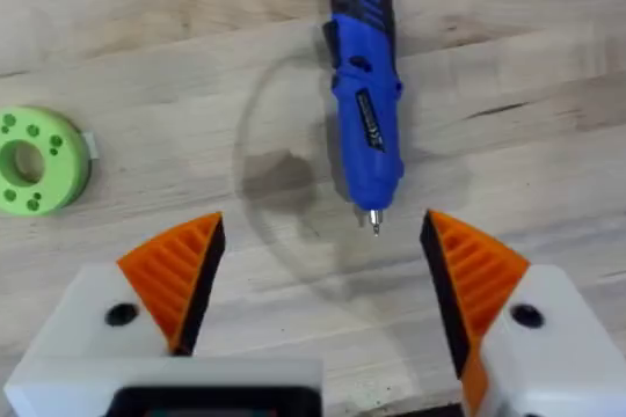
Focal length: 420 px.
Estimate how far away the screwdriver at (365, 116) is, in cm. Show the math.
True size ≈ 4.6 cm
Edges: (338, 120), (397, 112)
Apparent size = √((397 − 338)² + (120 − 112)²) = 60 px
Distance = focal length × true size / apparent size = 420 × 4.6 / 60 = 32.2 cm
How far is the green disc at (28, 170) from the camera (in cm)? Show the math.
True size ≈ 8.6 cm
Edges: (28, 108), (28, 214)
Apparent size = 214 − 108 = 106 px
Distance = focal length × true size / apparent size = 420 × 8.6 / 106 = 34.1 cm
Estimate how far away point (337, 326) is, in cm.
39.8
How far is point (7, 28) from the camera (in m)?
0.340
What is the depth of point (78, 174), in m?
0.346
